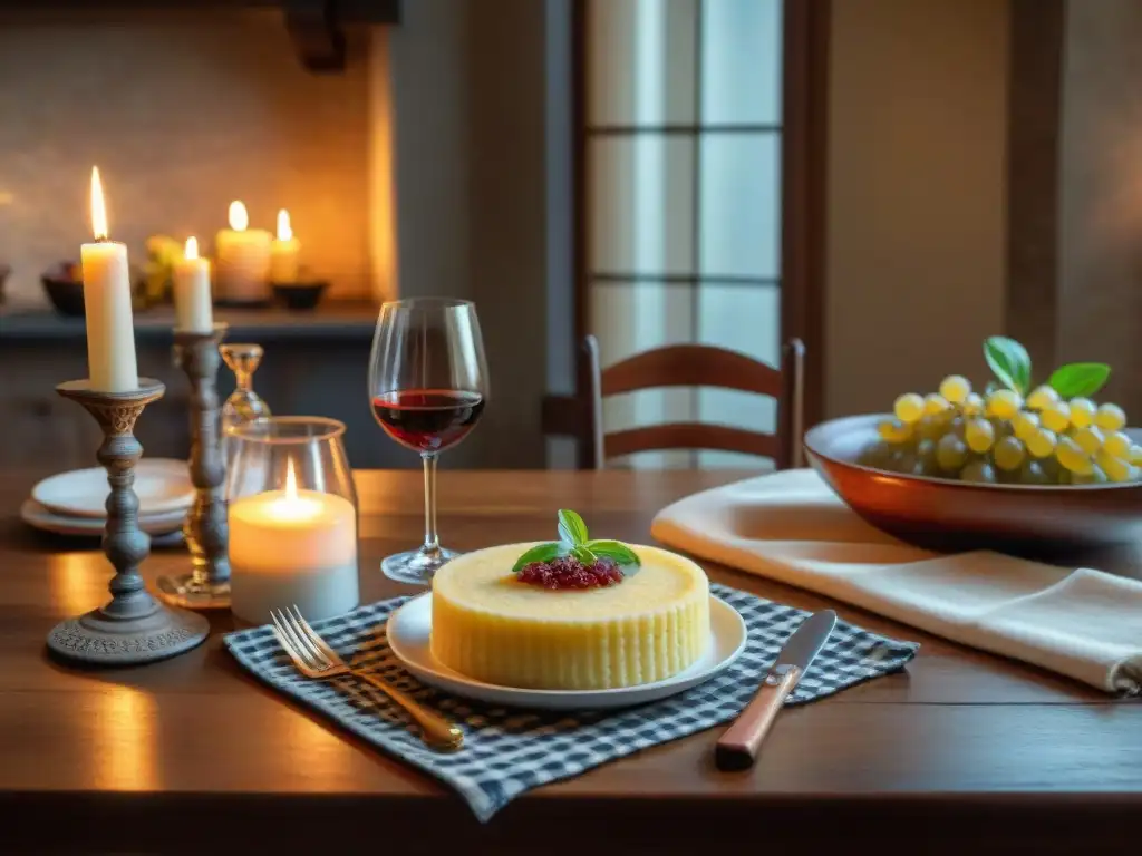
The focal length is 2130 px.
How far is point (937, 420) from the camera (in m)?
1.669
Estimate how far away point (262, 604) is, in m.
1.485
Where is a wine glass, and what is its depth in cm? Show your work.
Pixel: (426, 398)
Edge pixels: (419, 583), (431, 298)
Size in pixels = √((431 − 419)² + (583 − 298)²) = 285 px
Real size ≈ 21.0 cm
Distance = focal length × real size ÷ size in pixels = 2130 × 21.0 ÷ 285 = 156.9 cm
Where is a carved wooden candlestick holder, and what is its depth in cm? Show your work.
Pixel: (124, 550)
Edge pixels: (114, 394), (131, 663)
Size in pixels = √((131 − 114)² + (663 − 394)²) = 270 px
Real size ≈ 18.2 cm
Distance = focal length × real size ÷ size in pixels = 2130 × 18.2 ÷ 270 = 143.6 cm
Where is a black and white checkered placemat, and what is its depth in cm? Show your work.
Pixel: (539, 732)
Edge pixels: (242, 664), (910, 659)
Size in pixels = √((910 − 242)² + (664 − 659)²) = 668 px
Real size ≈ 41.2 cm
Distance = focal length × real size ÷ size in pixels = 2130 × 41.2 ÷ 668 = 131.4 cm
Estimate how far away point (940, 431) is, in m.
1.661
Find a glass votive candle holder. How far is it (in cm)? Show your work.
Pixel: (292, 519)
Edge pixels: (288, 417), (306, 618)
Size in pixels = √((306 − 288)² + (618 − 417)²) = 202 px
Real size ≈ 14.1 cm
Distance = focal length × real size ÷ size in pixels = 2130 × 14.1 ÷ 202 = 148.7 cm
